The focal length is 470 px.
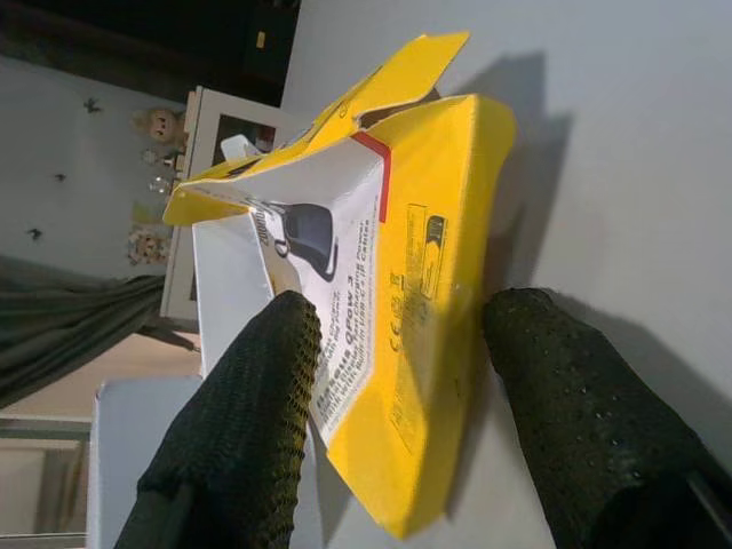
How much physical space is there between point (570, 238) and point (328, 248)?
100 mm

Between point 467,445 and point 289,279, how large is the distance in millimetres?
128

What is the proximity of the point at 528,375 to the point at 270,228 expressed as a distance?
0.592 feet

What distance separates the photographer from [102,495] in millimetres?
204

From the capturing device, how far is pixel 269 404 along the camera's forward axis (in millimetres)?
70

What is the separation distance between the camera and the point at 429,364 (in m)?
0.104

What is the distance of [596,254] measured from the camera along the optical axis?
0.085 m

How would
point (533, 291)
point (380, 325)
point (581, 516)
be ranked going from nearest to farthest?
point (581, 516) < point (533, 291) < point (380, 325)

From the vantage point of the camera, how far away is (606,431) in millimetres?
61

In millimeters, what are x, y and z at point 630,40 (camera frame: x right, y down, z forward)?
(47, -42, 83)

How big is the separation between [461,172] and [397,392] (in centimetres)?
5.9

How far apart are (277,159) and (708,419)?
0.471ft

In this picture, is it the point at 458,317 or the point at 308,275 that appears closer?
the point at 458,317

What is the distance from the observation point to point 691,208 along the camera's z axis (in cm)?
6.9

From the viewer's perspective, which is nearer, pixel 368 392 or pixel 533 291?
pixel 533 291

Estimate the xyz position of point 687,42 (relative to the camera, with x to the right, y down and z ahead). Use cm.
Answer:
(5.0, -3.6, 7.3)

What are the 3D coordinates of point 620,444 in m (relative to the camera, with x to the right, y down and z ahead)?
(0.032, 0.022, 0.059)

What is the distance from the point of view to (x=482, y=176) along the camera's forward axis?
0.094 meters

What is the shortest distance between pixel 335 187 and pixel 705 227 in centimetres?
11.1

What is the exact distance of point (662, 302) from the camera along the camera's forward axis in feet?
0.234

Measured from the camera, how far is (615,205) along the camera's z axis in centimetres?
8.2

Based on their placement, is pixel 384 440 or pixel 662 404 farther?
pixel 384 440

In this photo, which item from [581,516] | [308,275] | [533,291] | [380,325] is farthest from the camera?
[308,275]
